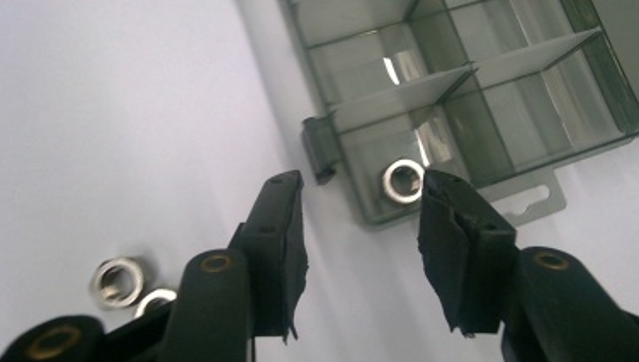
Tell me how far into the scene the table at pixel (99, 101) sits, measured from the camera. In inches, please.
Looks like 7.1in.
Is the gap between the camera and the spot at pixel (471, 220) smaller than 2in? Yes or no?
No.
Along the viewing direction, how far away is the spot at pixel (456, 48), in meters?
Its depth is about 0.157m.
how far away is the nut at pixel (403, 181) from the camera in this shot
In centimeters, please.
The nut at pixel (403, 181) sits about 17.9cm away.
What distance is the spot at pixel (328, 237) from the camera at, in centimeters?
About 17.9cm.
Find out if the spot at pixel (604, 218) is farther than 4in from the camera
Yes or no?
Yes.
